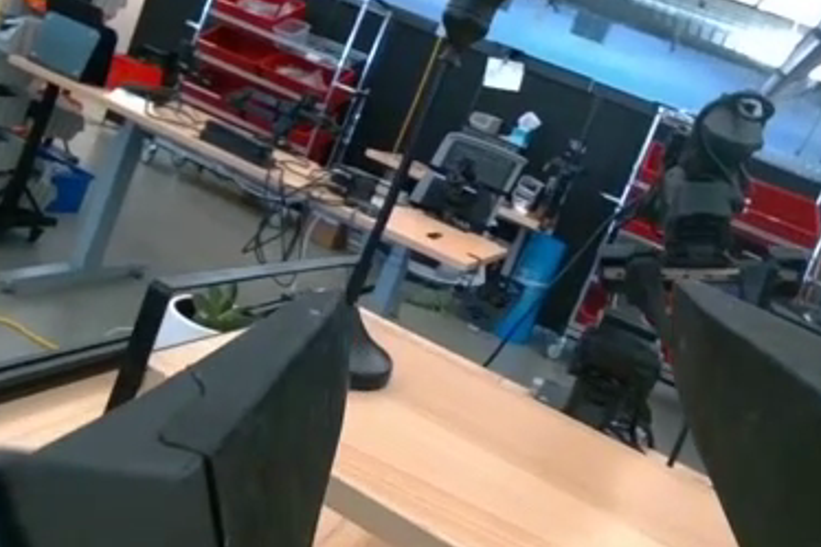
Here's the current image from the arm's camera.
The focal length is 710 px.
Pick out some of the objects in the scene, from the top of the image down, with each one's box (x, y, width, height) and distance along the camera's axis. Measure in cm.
1. red storage bin: [198, 26, 79, 49], 488.0 cm
2. red storage bin: [261, 53, 95, 59], 485.1 cm
3. wooden standing desk: [0, 55, 507, 250], 246.4 cm
4. blue plastic bin: [40, 149, 54, 66], 326.9 cm
5. potted green plant: [156, 283, 96, 66], 31.9 cm

